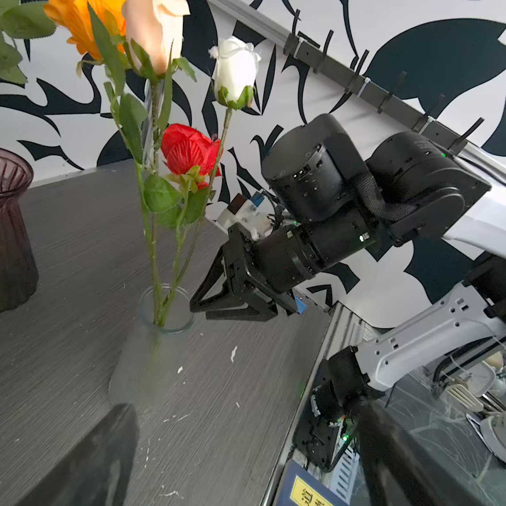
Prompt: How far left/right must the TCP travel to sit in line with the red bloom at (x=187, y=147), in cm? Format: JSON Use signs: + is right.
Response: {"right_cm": -6.3}

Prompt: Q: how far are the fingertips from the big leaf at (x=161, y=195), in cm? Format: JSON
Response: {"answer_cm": 23.6}

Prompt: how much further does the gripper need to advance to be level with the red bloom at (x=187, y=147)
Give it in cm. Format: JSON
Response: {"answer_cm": 30.0}

